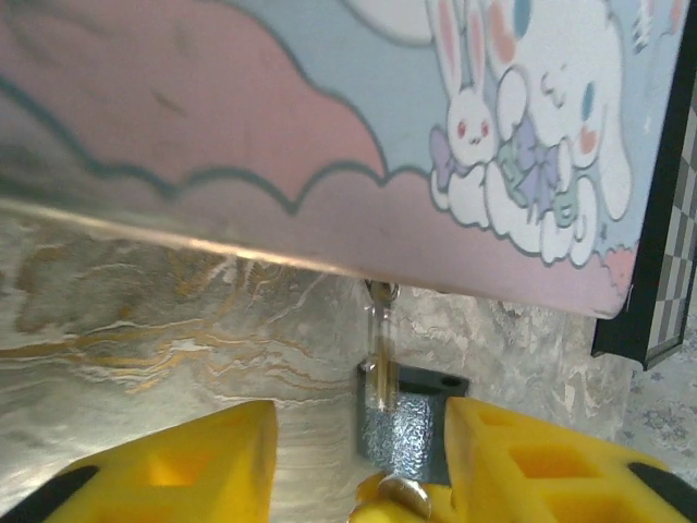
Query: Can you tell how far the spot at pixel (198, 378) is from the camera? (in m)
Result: approximately 0.118 metres
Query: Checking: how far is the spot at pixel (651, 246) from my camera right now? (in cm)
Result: approximately 34.8 centimetres
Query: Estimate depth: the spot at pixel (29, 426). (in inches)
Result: approximately 3.6 inches
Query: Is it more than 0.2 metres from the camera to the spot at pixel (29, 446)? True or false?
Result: false
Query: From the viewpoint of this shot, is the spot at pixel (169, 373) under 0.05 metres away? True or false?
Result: false
